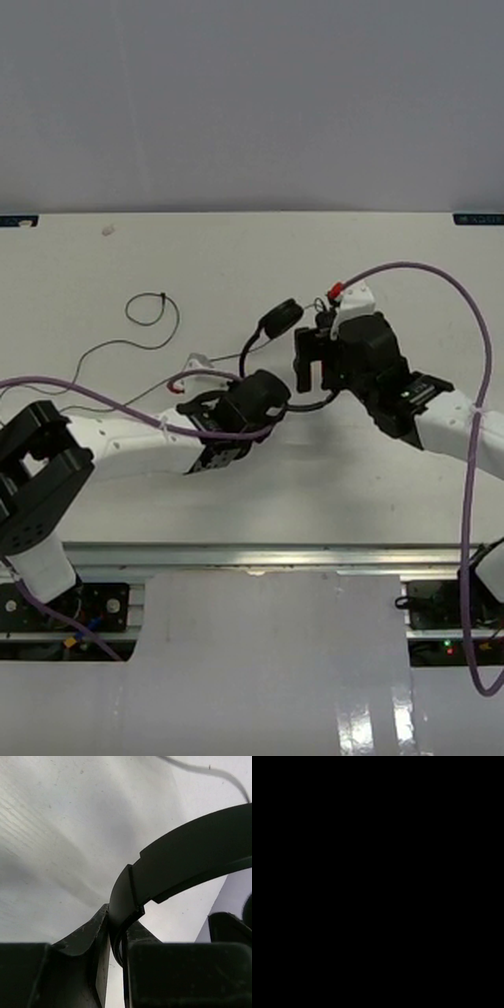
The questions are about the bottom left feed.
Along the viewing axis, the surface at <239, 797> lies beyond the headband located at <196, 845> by 39.3 centimetres.
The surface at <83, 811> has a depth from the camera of 17.4 centimetres.
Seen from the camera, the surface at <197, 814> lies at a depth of 33.5 centimetres.
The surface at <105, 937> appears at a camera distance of 9.7 centimetres.
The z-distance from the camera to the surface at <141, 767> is 20.8 centimetres.
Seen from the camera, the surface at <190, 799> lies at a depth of 30.2 centimetres.
